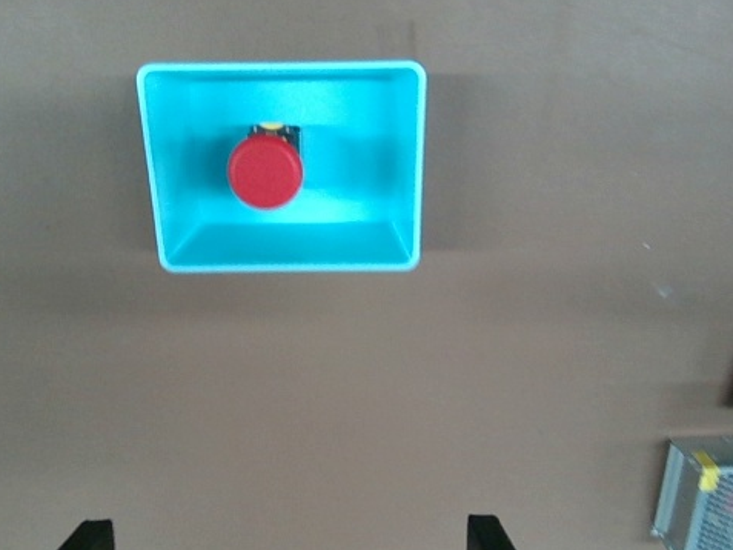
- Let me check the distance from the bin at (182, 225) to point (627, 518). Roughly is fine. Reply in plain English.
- distance from the bin at (182, 225) to point (627, 518) is roughly 42 centimeters
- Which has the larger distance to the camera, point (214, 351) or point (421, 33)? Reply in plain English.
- Of point (214, 351) and point (421, 33), the one with the larger depth is point (214, 351).
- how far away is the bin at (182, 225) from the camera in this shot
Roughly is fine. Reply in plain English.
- From where the picture was taken, the bin at (182, 225) is about 35 centimeters away.
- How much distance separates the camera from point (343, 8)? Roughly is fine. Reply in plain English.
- The distance between the camera and point (343, 8) comes out to 35 centimeters.
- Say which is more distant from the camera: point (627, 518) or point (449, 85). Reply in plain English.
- Comparing how far point (627, 518) and point (449, 85) are from the camera, the farther is point (627, 518).
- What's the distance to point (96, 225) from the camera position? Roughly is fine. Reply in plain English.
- Seen from the camera, point (96, 225) lies at a depth of 39 centimeters.
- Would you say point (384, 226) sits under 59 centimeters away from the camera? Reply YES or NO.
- YES
